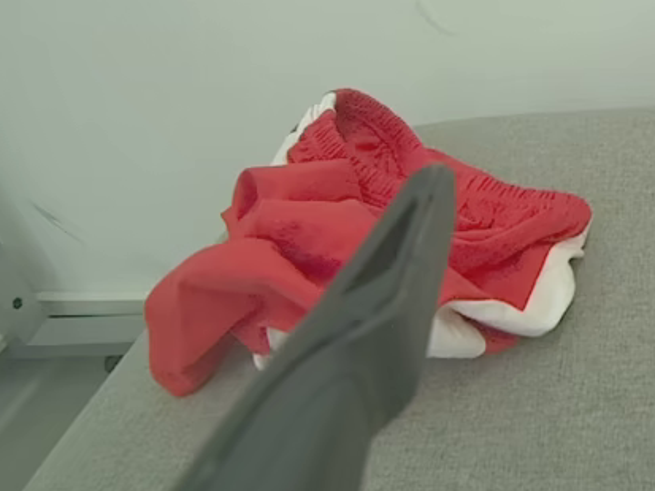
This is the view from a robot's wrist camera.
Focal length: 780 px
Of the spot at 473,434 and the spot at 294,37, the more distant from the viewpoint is the spot at 294,37.
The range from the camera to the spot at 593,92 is 602 millimeters.
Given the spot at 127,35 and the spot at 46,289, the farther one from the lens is the spot at 46,289.
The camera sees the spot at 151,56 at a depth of 740 millimeters.
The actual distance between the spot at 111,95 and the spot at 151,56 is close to 63 millimeters.
